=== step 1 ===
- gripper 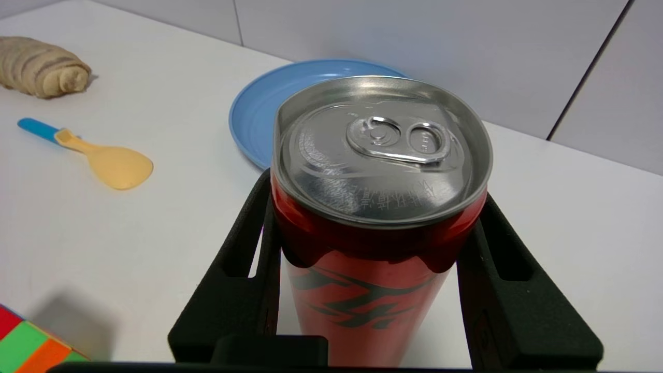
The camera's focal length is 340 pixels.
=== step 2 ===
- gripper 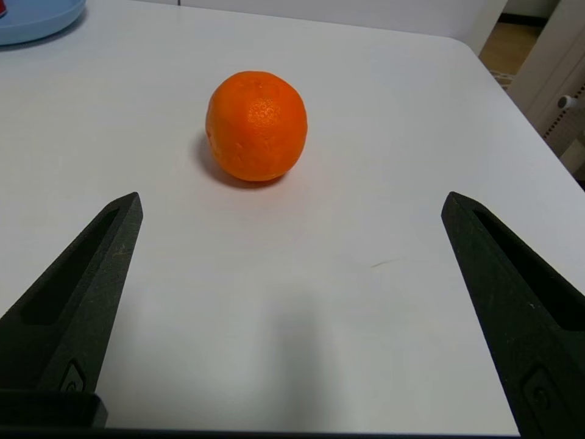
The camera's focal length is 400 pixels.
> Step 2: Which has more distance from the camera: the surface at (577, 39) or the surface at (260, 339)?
surface at (577, 39)
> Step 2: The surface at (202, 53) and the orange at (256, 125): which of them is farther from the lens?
surface at (202, 53)
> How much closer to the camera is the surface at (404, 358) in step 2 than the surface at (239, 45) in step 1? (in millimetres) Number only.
258
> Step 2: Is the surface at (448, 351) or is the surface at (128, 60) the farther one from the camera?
surface at (128, 60)
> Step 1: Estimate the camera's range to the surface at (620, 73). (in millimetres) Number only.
276
